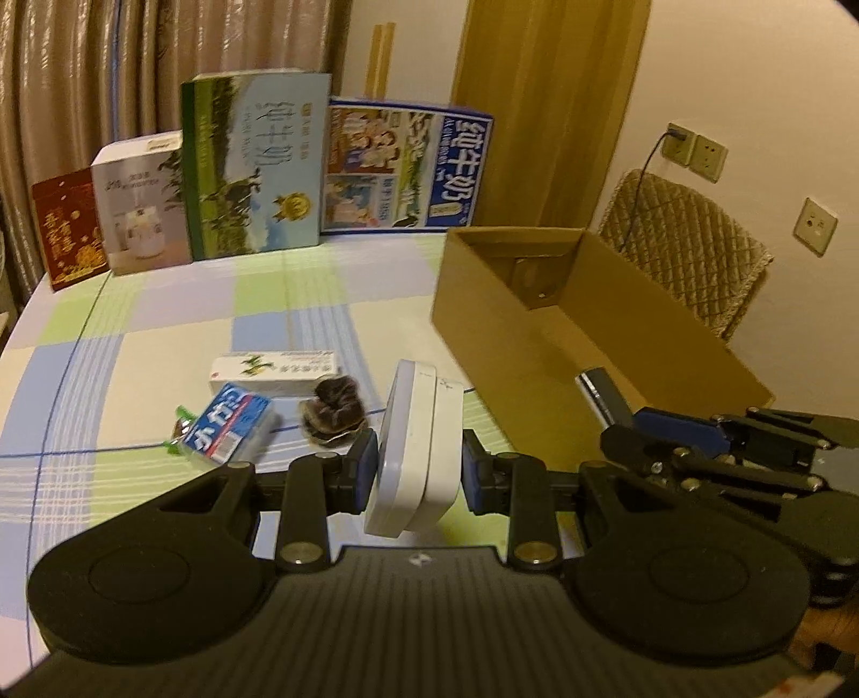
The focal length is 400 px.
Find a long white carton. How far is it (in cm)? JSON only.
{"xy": [274, 371], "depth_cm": 36.4}
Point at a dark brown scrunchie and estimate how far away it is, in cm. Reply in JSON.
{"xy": [333, 411], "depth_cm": 34.0}
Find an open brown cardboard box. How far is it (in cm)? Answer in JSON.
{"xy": [537, 328], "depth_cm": 30.2}
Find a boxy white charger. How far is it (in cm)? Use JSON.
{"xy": [416, 457], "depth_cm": 12.7}
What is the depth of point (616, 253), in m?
0.455
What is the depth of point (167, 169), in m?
0.421
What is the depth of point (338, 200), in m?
0.611
